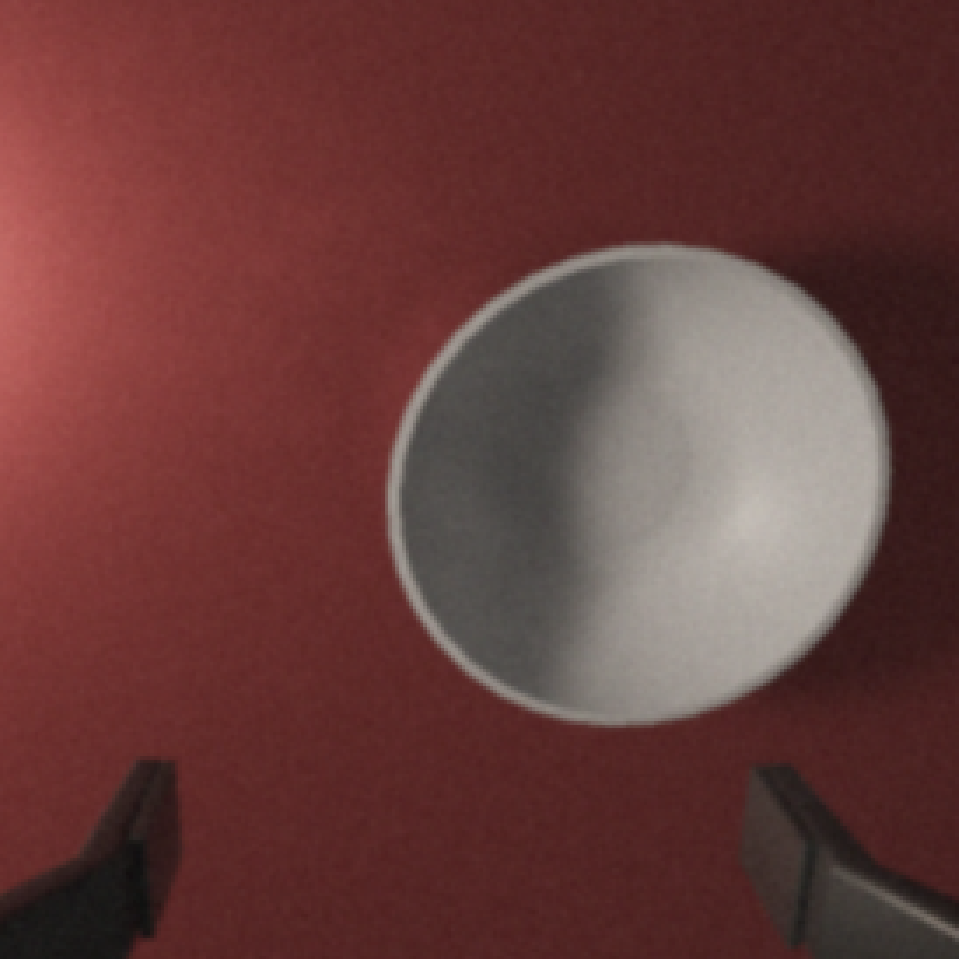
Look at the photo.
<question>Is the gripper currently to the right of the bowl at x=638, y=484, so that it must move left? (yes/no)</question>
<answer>no</answer>
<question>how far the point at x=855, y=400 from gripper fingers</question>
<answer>16.9cm, roughly.</answer>
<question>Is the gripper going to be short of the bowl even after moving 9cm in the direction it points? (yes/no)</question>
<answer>yes</answer>
